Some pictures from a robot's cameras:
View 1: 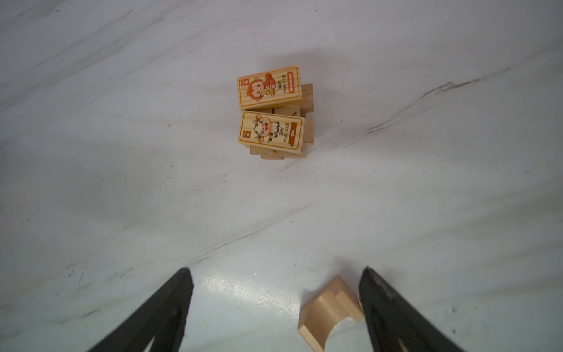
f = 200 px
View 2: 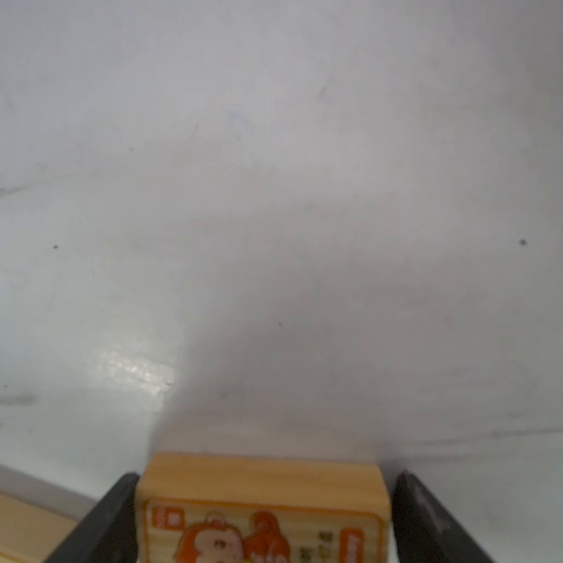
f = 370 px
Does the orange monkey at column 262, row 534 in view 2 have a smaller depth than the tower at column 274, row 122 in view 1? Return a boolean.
True
